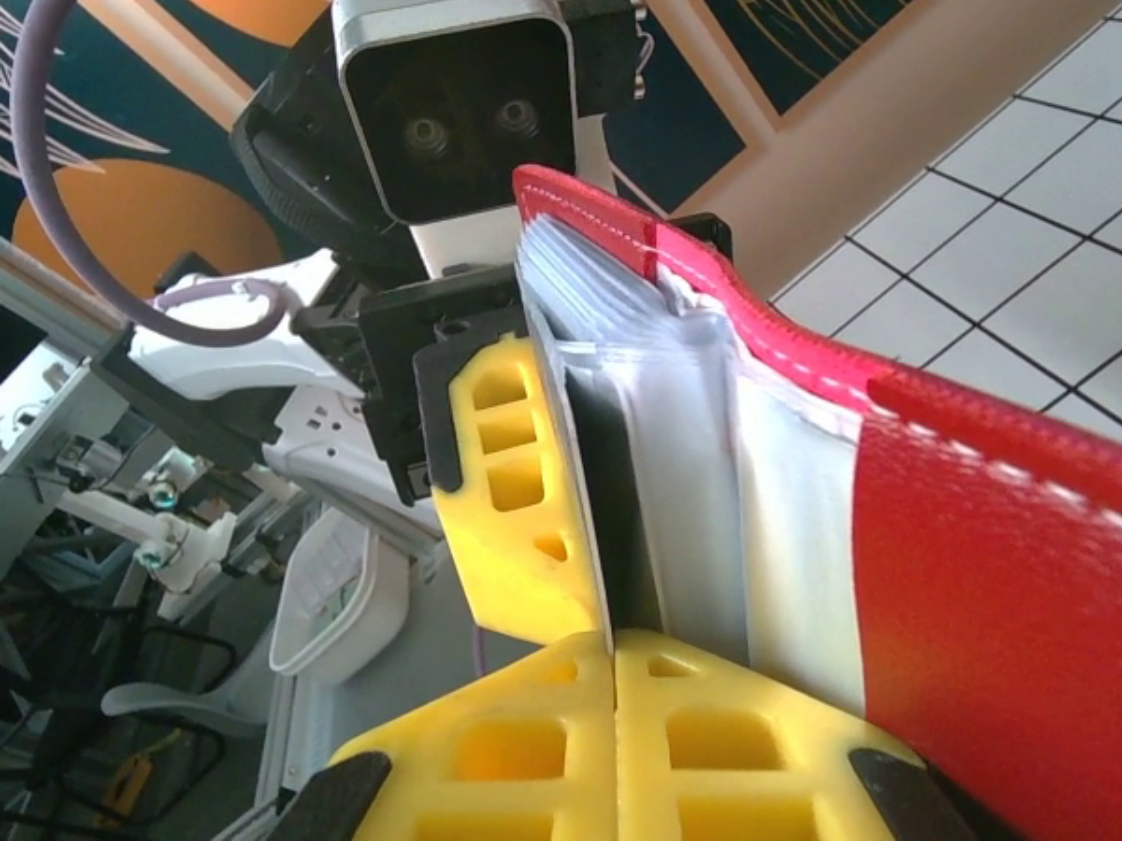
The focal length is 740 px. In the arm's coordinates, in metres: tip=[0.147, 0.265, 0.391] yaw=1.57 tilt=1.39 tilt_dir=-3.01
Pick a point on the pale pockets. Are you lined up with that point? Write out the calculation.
Pale pockets: pixel (696, 449)
Going straight down, the gripper lands: below the picture
Gap right in the picture: about 0.027 m
Gap up in the picture: about 0.006 m
Picture right, in the arm's axes = (cos(yaw), sin(yaw)) = (cos(1.57), sin(1.57)) = (0.001, 1.000)
Picture up, in the arm's axes = (-sin(yaw), cos(yaw)) = (-1.000, 0.001)
Move = gap right * picture right + gap up * picture up = 0.027 * (0.001, 1.000) + 0.006 * (-1.000, 0.001) = (-0.006, 0.027) m
Target = tip + move = (0.147, 0.265) + (-0.006, 0.027) = (0.141, 0.292) m
Length of the move = sqrt((-0.006)^2 + 0.027^2) = 0.028 m
Lined up (within 0.02 m)? 0.028 >= 0.02, so no
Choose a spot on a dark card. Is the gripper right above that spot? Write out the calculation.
Dark card: pixel (595, 486)
Going straight down, the gripper lands: below the picture
Gap right in the picture: about 0.011 m
Gap up in the picture: about 0.013 m
Picture right, in the arm's axes = (cos(yaw), sin(yaw)) = (cos(1.57), sin(1.57)) = (0.001, 1.000)
Picture up, in the arm's axes = (-sin(yaw), cos(yaw)) = (-1.000, 0.001)
Move = gap right * picture right + gap up * picture up = 0.011 * (0.001, 1.000) + 0.013 * (-1.000, 0.001) = (-0.013, 0.011) m
Target = tip + move = (0.147, 0.265) + (-0.013, 0.011) = (0.134, 0.276) m
Length of the move = sqrt((-0.013)^2 + 0.011^2) = 0.017 m
Lined up (within 0.02 m)? 0.017 < 0.02, so yes
